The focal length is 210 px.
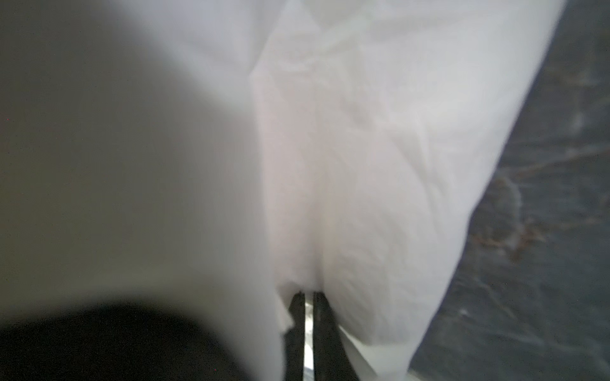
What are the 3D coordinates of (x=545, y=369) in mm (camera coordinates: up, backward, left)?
(-47, -58, -64)

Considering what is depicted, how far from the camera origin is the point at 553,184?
1.84 inches

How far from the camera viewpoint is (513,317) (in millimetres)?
59

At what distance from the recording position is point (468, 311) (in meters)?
0.065

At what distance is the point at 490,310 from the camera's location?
0.061 meters

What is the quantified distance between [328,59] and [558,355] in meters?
0.094

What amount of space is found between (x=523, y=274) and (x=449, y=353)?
37mm

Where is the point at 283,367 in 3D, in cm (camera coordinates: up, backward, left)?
(-4.7, -5.8, 0.7)

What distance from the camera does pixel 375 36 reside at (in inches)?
2.04

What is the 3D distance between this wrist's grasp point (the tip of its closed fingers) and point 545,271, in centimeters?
7.8

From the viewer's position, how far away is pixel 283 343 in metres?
0.066

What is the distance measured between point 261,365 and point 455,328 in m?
0.069

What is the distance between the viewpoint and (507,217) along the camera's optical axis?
0.174ft

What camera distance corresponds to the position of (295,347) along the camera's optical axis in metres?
0.064

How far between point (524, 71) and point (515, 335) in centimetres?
6.5

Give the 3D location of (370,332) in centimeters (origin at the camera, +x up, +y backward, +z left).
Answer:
(-5.2, -8.0, -2.3)

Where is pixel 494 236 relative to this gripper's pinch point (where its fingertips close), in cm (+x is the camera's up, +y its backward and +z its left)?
(3.8, 3.9, -5.0)

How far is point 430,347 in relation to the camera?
7.5 centimetres
